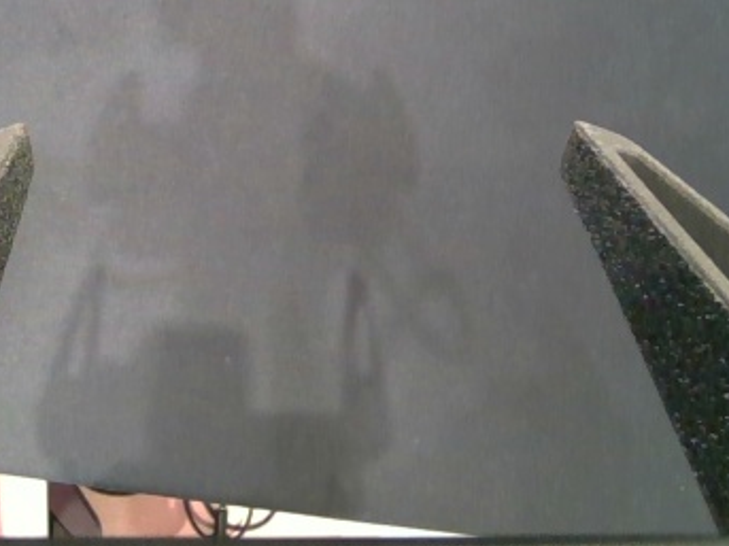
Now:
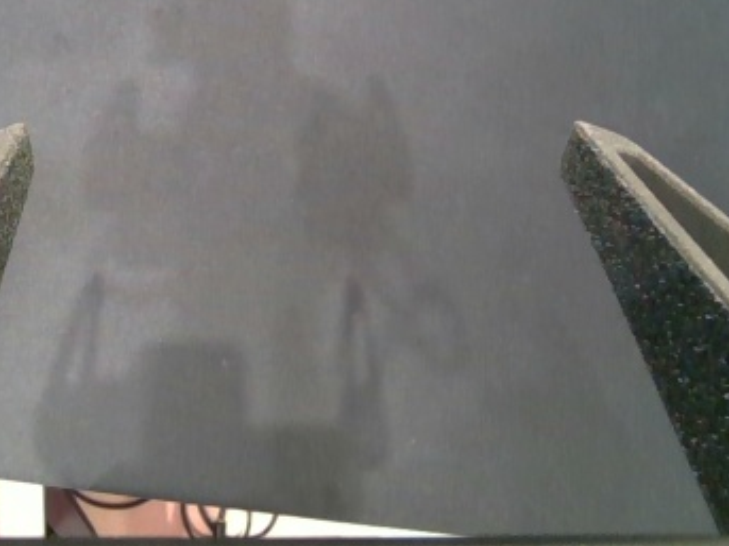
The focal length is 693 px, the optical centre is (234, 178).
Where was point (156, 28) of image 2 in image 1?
[161, 21]
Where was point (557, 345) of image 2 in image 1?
[563, 344]
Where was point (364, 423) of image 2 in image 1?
[367, 421]
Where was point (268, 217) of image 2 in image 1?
[273, 213]
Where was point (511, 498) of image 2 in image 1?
[514, 497]
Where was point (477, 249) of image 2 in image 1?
[483, 247]
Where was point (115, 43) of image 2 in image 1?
[120, 36]
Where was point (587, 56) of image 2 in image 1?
[598, 52]
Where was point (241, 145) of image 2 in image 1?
[246, 140]
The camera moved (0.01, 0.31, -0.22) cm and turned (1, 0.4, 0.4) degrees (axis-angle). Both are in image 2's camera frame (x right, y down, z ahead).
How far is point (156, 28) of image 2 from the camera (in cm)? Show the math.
Same point in image 1: (161, 21)
Lens distortion: small
Without the rotation = (161, 21) rotated by (-1, -0.4, -0.4) degrees = (155, 34)
Shift in y = 34 − 28 = 6 px, too small to triangulate
Estimated depth ≈ 29.0 cm
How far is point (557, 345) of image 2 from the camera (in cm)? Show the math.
Same point in image 1: (563, 344)
Lens distortion: small
Without the rotation = (563, 344) rotated by (-1, -0.4, -0.4) degrees = (560, 354)
Shift in y = 354 − 345 = 9 px, too small to triangulate
Estimated depth ≈ 28.1 cm
